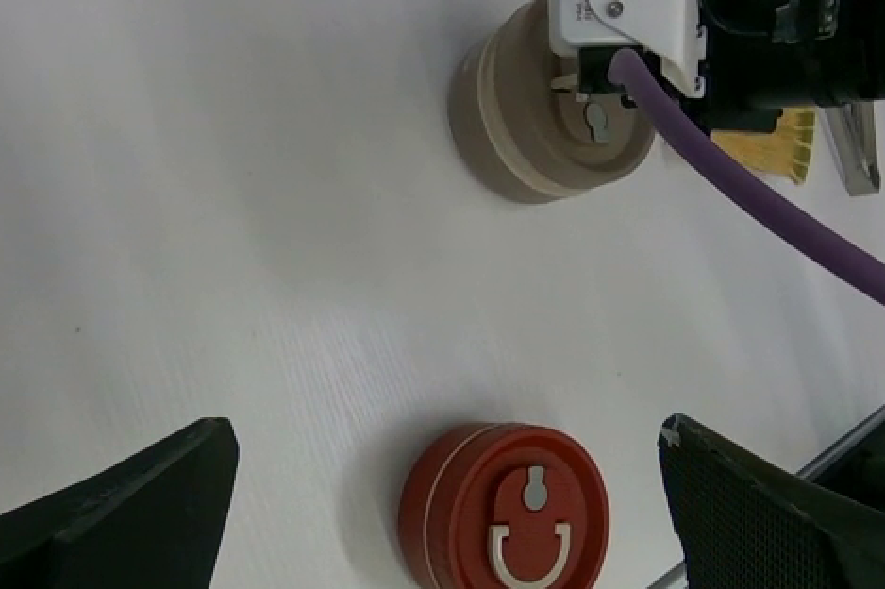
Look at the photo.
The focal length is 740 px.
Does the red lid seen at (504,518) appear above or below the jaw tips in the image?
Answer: In the image, the red lid seen at (504,518) is below the jaw tips.
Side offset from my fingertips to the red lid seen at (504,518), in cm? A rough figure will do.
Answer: Just about 4 centimetres to the right.
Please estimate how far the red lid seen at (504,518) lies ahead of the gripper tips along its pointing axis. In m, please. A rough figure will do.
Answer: About 0.10 metres, forward only.
